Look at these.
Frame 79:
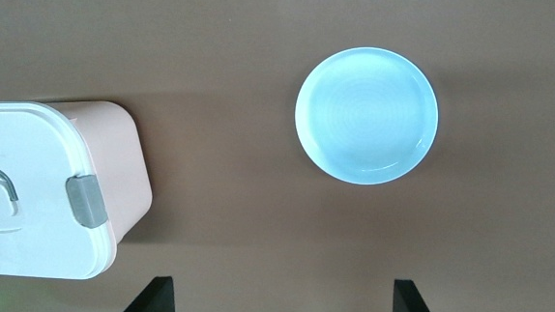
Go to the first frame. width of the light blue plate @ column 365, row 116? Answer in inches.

7.3 in

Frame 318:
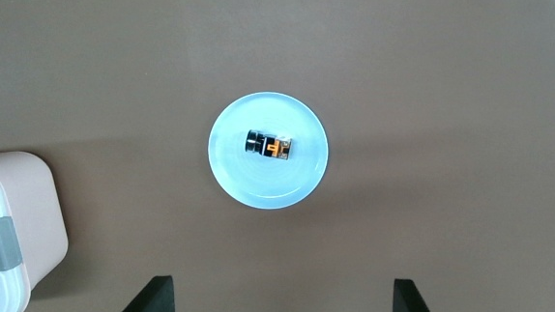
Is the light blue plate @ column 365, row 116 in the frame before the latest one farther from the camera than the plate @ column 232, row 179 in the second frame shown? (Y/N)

N

